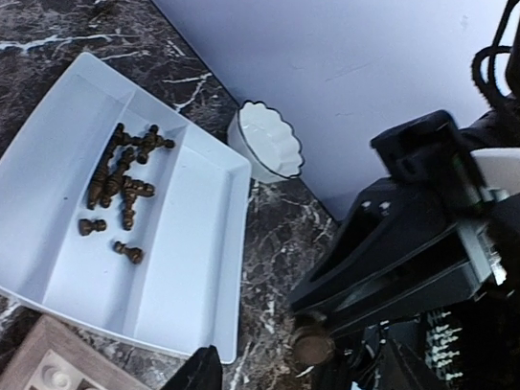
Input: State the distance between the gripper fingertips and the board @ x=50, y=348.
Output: ~0.211 metres
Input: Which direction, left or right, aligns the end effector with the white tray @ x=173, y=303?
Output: left
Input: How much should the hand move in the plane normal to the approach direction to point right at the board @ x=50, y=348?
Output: left 0.183 metres, then down 0.093 metres
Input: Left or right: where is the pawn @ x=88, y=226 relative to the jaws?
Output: left
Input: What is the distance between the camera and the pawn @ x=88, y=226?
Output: ~0.259 metres
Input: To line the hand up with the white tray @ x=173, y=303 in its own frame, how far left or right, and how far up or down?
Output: left 0.125 metres, then down 0.142 metres
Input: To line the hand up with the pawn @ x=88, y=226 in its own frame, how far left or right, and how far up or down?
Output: left 0.192 metres, then down 0.051 metres
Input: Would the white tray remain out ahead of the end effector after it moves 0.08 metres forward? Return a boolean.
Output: true
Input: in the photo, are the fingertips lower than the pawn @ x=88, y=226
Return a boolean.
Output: true
